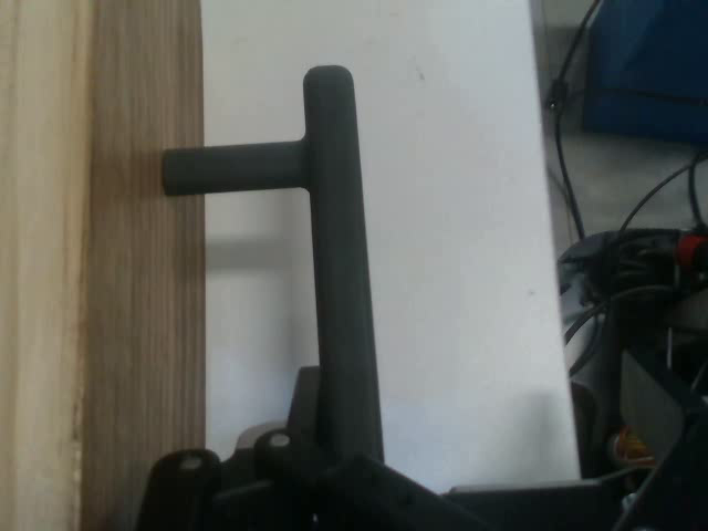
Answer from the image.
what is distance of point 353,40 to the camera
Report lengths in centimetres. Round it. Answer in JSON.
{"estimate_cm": 28}
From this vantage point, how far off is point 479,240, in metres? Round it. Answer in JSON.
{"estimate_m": 0.25}
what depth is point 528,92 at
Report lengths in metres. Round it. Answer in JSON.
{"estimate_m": 0.27}
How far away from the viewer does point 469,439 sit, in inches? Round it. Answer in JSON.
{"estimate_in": 9}
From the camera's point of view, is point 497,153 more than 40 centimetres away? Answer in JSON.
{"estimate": false}
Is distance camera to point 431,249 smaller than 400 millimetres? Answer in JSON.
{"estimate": true}
